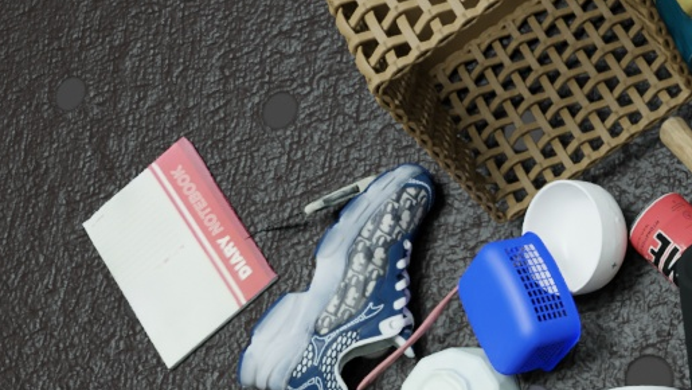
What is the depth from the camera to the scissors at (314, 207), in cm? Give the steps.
Edge pixels: (257, 234), (377, 175)
Real size across the view ≈ 13.3 cm
Size in the image = √((377 − 257)² + (234 − 175)²) = 134 px
Focal length ≈ 1230 px
Distance = focal length × real size ÷ size in the image = 1230 × 13.3 ÷ 134 = 122.1 cm
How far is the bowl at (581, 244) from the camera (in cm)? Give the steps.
Edge pixels: (542, 187), (614, 277)
Real size across the view ≈ 10.4 cm
Size in the image = √((614 − 542)² + (277 − 187)²) = 115 px
Distance = focal length × real size ÷ size in the image = 1230 × 10.4 ÷ 115 = 111.2 cm
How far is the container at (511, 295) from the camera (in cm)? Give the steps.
Edge pixels: (488, 244), (551, 371)
Real size across the view ≈ 12.7 cm
Size in the image = √((551 − 488)² + (371 − 244)²) = 142 px
Distance = focal length × real size ÷ size in the image = 1230 × 12.7 ÷ 142 = 110.0 cm
